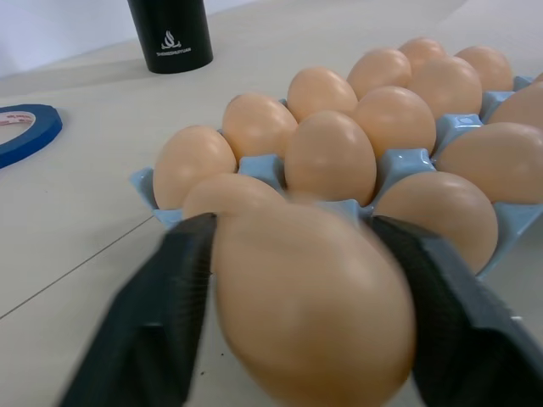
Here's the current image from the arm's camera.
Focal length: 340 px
From where the picture was taken, the point at 242,271 is about 7.3 centimetres away.
The point at 35,136 sits 26.2 centimetres from the camera.
The z-distance from the camera to the loose egg located at 314,305 is 6.3 centimetres.
The depth of the point at 478,81 is 17.2 centimetres.
Of the point at 471,80 and the point at 39,147, the shallower in depth is the point at 471,80.
